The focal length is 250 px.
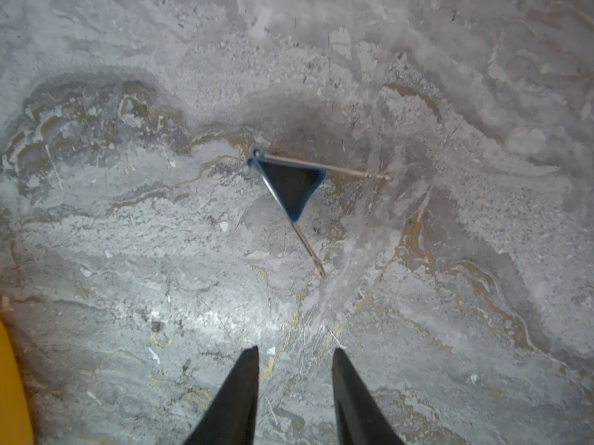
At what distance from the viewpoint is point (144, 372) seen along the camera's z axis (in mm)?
172

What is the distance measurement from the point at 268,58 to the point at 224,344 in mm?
172

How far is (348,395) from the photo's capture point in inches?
2.75

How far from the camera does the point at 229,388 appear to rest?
76mm

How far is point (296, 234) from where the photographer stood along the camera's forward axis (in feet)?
0.53

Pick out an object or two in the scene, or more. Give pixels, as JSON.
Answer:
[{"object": "loose blue clip", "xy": [293, 188]}]

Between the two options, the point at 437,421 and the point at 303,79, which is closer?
the point at 303,79

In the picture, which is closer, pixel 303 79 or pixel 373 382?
pixel 303 79

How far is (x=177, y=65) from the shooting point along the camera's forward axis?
0.14 meters

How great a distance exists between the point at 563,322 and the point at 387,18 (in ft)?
0.72

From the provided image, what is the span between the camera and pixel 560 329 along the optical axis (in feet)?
0.57

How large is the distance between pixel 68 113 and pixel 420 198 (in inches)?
8.61

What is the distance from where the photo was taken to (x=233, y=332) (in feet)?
0.56

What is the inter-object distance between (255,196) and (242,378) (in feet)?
0.32

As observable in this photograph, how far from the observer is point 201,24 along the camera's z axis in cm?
14.0

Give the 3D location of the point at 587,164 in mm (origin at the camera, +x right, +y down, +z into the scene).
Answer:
(183, -34, 157)

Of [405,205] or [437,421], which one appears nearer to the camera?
[405,205]

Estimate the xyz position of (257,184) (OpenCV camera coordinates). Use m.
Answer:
(-0.025, -0.022, 0.154)
